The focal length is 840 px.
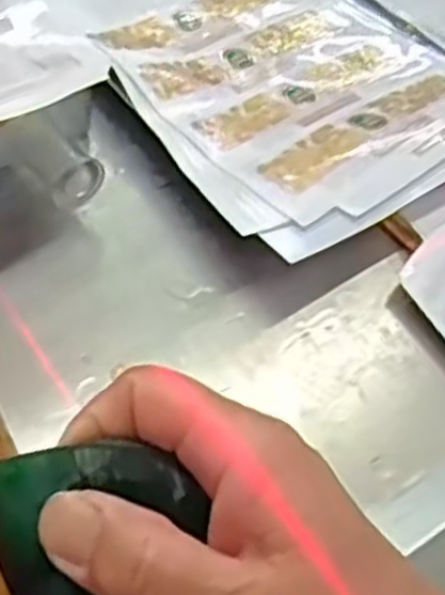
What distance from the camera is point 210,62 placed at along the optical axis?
526mm

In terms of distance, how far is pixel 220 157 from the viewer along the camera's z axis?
1.494 feet

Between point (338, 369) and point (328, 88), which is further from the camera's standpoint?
point (328, 88)

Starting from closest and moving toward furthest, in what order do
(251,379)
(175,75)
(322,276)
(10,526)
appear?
(10,526) < (251,379) < (322,276) < (175,75)

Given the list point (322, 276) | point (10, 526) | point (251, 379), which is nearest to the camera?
point (10, 526)

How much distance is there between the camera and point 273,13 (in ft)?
1.877

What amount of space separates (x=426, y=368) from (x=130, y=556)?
0.239 meters

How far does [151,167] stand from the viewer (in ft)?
1.585

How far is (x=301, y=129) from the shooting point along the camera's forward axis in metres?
0.489

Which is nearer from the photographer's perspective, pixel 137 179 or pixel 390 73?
pixel 137 179

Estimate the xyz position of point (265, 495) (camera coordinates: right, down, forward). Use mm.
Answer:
(10, 48, 224)

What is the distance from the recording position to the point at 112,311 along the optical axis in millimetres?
414

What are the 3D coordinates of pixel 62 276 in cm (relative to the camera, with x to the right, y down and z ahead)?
(-8.0, -1.0, 42.2)

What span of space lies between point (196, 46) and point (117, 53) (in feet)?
0.216

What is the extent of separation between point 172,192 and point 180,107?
2.02 inches

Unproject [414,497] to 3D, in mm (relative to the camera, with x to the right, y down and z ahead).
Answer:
(76, 79, 380)

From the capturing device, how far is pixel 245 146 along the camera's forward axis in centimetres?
47.1

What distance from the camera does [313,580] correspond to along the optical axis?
8.43 inches

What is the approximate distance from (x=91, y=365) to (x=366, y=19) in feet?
1.151

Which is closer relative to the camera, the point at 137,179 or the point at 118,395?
the point at 118,395

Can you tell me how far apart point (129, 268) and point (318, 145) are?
12.9 centimetres

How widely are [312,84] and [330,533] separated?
1.190ft

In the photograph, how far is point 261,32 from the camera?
55.6cm
